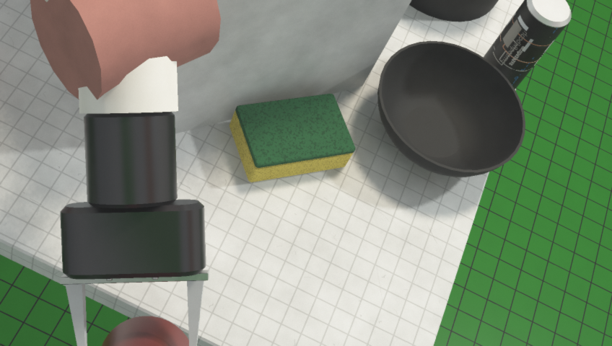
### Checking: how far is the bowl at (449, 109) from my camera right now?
43.3 inches

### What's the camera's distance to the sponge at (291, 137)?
38.5 inches

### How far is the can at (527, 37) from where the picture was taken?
41.5 inches

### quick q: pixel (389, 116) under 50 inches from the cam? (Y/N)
Y

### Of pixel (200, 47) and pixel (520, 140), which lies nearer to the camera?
pixel (200, 47)

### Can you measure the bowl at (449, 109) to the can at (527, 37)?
4.6 inches

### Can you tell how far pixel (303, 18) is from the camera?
35.5 inches

